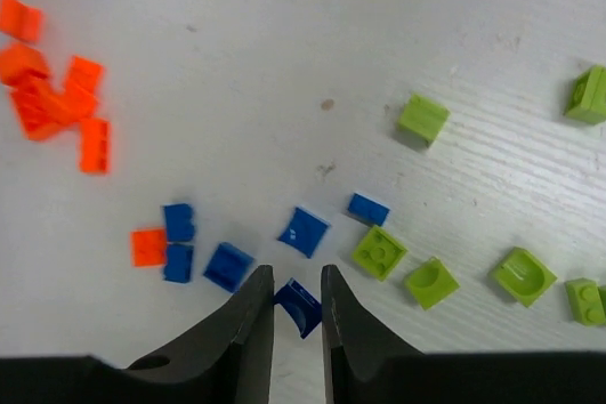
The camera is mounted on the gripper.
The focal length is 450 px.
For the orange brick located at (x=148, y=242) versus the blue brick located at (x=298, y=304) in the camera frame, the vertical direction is up.
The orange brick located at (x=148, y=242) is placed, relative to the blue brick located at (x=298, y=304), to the left in this shot.
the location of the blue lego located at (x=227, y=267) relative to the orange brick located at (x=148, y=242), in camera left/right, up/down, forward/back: 0.037 m right, 0.010 m down and 0.010 m back
